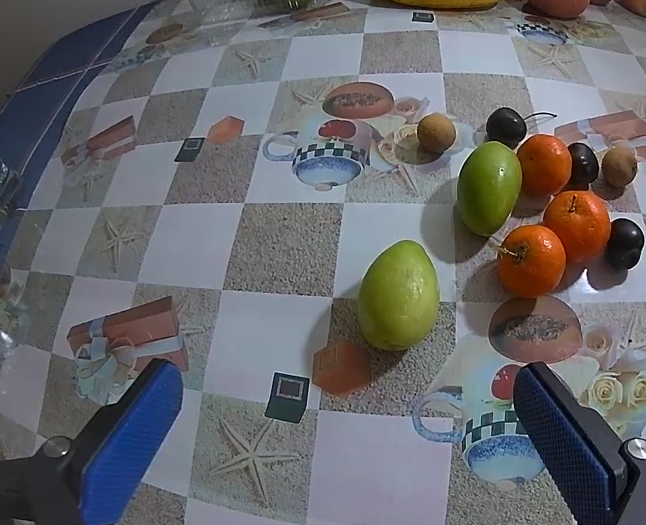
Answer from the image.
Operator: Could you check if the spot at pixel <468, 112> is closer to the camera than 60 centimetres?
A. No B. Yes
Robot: B
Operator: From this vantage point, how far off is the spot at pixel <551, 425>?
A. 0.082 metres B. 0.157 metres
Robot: A
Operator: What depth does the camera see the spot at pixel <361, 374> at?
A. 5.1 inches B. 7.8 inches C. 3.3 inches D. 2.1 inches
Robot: B
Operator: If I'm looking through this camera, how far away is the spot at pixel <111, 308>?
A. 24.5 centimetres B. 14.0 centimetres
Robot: A
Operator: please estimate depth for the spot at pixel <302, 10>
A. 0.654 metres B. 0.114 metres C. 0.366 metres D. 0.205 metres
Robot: C
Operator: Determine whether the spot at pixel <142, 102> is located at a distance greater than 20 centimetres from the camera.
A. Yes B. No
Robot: A
